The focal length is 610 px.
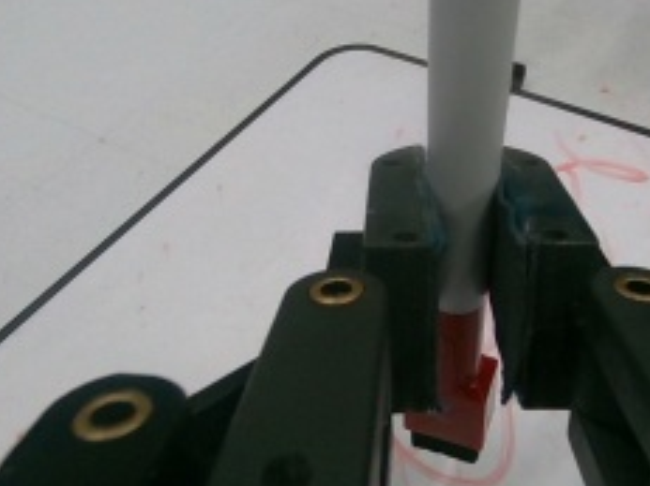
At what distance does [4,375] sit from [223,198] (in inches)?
3.16

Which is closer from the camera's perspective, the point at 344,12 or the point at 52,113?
the point at 52,113

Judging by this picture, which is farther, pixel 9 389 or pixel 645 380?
pixel 9 389

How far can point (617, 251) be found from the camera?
0.175m

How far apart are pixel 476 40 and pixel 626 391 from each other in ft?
0.155

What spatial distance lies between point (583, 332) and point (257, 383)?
4.1 centimetres

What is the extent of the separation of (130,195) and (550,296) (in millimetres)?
178

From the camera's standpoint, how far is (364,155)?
0.217m

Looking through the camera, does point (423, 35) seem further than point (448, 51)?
Yes

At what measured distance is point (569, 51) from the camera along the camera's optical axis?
0.821 feet

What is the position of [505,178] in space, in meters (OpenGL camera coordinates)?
(0.029, 0.010, -0.095)

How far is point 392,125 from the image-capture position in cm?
22.7

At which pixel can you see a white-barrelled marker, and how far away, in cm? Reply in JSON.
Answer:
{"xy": [474, 40], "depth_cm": 7.8}

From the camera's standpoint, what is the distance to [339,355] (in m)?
0.066

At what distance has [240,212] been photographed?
0.683 ft

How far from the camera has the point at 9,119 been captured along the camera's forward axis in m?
0.264

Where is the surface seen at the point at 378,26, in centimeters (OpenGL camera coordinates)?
(2.5, 10.0, -28.0)

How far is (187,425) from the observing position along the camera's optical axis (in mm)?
65
